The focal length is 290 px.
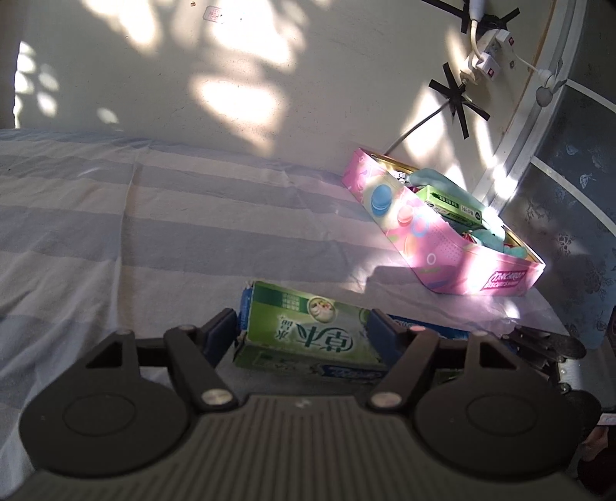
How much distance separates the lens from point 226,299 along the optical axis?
0.20 m

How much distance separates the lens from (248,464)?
0.04 meters

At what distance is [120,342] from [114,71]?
1.440 feet

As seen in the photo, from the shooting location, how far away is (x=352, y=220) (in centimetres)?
37.9

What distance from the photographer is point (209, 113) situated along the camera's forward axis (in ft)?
1.35

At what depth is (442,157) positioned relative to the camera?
61.1 cm

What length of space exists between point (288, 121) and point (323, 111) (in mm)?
66

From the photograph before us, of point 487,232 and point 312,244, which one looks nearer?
point 312,244

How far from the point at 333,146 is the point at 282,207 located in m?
0.24

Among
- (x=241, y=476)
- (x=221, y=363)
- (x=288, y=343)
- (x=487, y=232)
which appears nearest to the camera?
(x=241, y=476)

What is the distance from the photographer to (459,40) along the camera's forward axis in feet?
1.36

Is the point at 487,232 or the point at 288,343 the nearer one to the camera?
the point at 288,343

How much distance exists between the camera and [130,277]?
179mm

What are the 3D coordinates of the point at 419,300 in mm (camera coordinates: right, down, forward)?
(124, 56, 281)

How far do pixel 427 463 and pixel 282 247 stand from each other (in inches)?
9.56

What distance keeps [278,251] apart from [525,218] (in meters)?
0.73

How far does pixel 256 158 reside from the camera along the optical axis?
1.537 feet

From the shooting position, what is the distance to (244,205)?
1.022 feet

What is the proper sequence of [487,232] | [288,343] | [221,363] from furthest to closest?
1. [487,232]
2. [221,363]
3. [288,343]

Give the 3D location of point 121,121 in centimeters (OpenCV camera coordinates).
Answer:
(-29.0, -20.3, 36.5)

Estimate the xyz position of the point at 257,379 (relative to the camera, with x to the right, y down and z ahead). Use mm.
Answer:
(-26, 78, 157)

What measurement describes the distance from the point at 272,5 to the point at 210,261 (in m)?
0.39

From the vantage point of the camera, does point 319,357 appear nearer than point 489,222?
Yes
